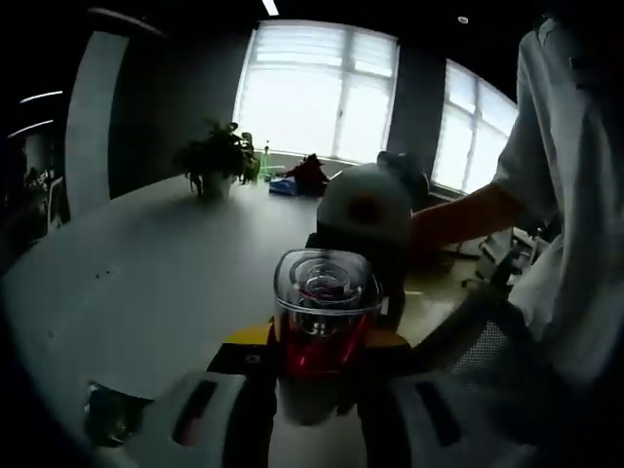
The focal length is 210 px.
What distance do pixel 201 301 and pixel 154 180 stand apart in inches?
114.26

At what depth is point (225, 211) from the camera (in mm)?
698

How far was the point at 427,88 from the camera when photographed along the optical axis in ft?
5.74

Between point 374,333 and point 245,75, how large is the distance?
8.865 ft

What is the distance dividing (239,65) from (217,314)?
2.64 meters

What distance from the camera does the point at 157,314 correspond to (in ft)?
0.80

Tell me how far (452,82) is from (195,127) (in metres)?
3.33

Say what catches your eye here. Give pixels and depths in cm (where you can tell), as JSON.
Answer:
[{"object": "potted plant", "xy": [219, 161], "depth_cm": 72.5}, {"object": "skincare bottle", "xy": [324, 317], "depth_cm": 8.1}, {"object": "white table", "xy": [147, 272], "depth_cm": 32.2}, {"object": "dark green packet", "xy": [112, 413]}, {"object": "mesh chair", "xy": [487, 352]}]

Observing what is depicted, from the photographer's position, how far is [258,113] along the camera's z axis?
2015mm

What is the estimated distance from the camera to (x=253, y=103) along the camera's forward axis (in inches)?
77.34

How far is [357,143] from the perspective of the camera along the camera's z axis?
84.22 inches

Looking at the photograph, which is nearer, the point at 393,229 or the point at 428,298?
the point at 393,229

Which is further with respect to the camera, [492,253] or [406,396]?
[492,253]

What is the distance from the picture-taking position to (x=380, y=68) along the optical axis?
1.76 metres

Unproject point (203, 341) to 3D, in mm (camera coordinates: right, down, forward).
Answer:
(-161, 154, 233)

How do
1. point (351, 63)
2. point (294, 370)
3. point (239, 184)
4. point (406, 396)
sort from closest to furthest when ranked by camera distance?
point (406, 396) < point (294, 370) < point (239, 184) < point (351, 63)

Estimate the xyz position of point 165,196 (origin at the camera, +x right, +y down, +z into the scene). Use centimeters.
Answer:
(-70.7, -17.5, 76.8)

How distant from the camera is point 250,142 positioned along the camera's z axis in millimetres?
888
